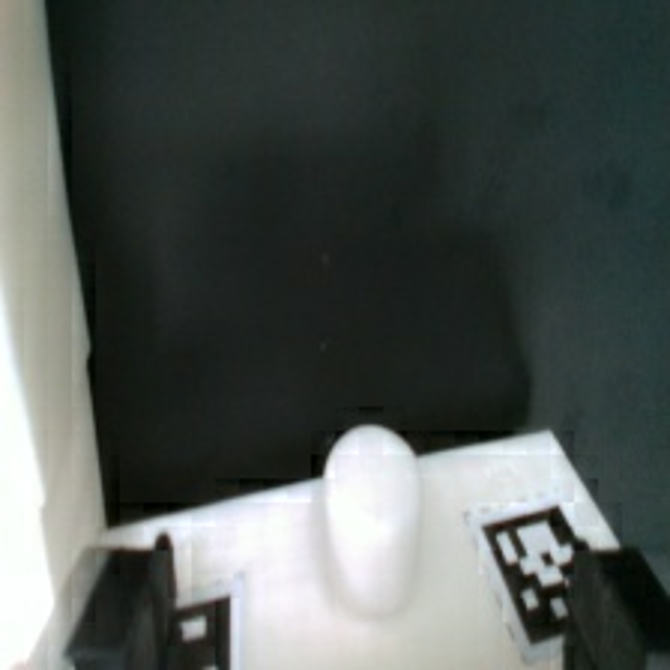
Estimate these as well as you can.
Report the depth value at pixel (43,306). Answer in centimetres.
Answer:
About 7.7 centimetres.
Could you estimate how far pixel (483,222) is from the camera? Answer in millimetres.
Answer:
About 111 millimetres.
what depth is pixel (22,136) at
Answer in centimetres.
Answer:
About 7.2 centimetres.
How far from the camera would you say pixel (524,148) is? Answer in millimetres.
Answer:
About 108 millimetres.
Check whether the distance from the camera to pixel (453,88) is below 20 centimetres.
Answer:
Yes.
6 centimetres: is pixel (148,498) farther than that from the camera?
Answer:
Yes.
